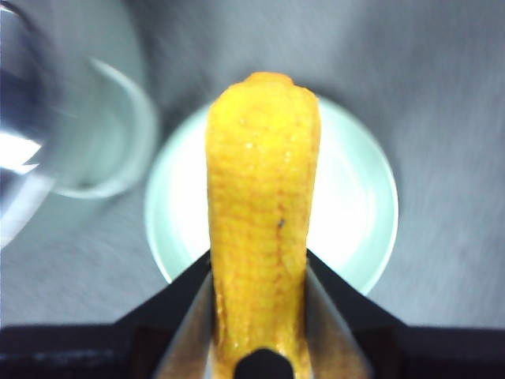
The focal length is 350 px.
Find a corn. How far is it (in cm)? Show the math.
Pixel: (263, 124)
Edge pixels: (210, 225), (308, 225)
Span in the image = 308 - 210 = 98 px
True span ≈ 2.8 cm
Distance from the camera = focal length × true span / span in the image = 350 × 2.8 / 98 = 10.0 cm
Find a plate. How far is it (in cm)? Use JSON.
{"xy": [353, 227], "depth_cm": 30.8}
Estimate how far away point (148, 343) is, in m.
0.07
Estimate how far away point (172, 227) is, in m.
0.30
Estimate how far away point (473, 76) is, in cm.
29.9
